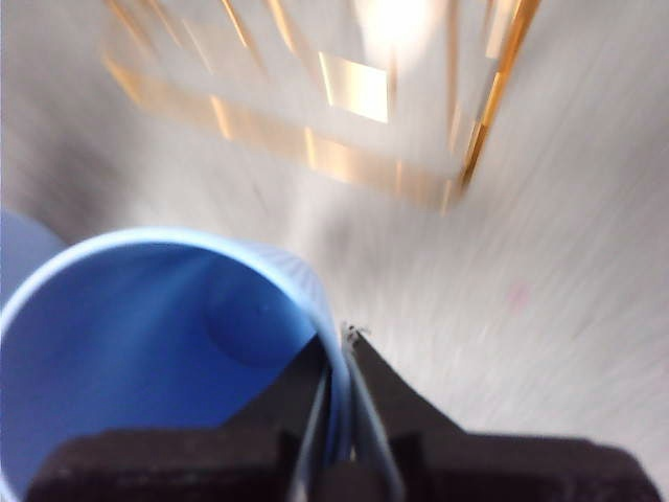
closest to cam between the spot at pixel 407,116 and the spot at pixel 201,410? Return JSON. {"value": "spot at pixel 201,410"}
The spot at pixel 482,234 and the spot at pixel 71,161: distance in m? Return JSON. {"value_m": 0.251}
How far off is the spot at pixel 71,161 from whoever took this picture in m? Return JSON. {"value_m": 0.293}
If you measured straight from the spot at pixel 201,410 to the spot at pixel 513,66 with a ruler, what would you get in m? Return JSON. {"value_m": 0.229}
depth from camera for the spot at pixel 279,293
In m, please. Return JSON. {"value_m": 0.184}
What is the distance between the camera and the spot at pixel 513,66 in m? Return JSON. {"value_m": 0.256}
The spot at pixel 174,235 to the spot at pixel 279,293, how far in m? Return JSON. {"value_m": 0.076}
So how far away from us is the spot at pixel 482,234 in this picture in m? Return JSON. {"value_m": 0.259}
